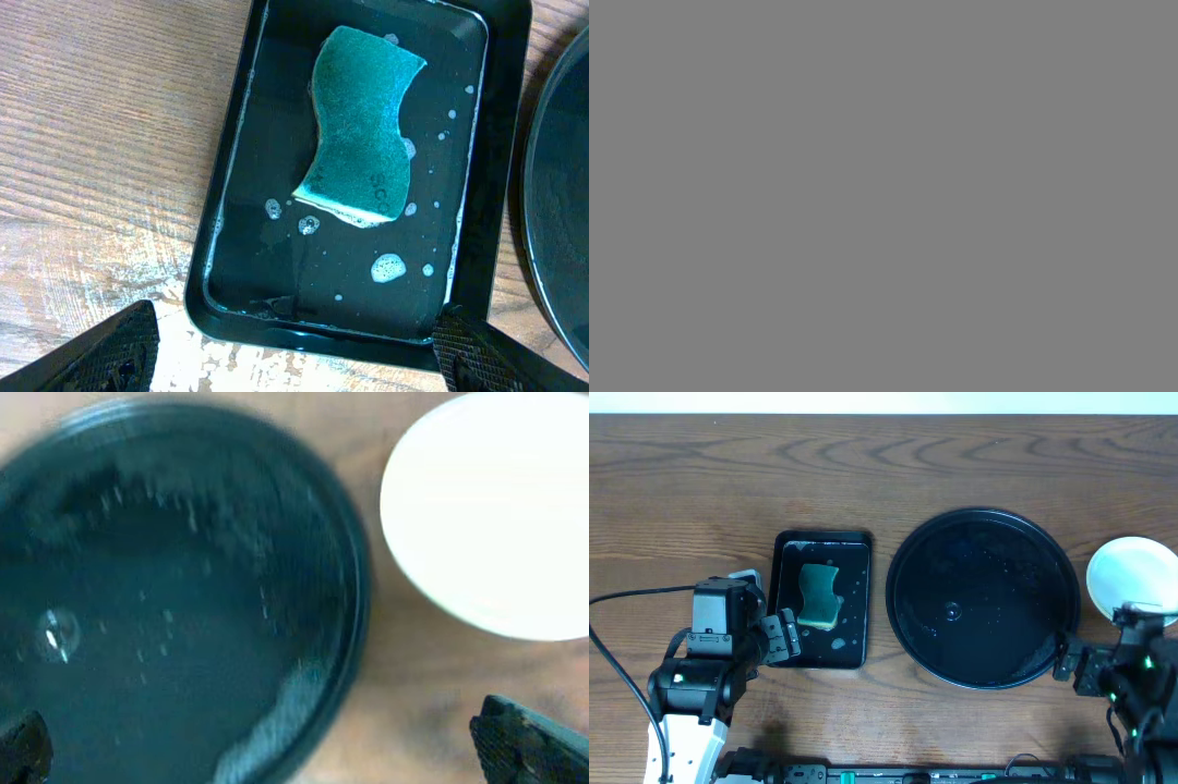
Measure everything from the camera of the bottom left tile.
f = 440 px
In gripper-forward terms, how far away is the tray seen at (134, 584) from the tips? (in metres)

0.236 metres.

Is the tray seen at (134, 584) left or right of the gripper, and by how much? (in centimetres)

9.2 centimetres left.

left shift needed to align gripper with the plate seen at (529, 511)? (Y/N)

N.

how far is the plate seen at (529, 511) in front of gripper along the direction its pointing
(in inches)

9.3 inches.

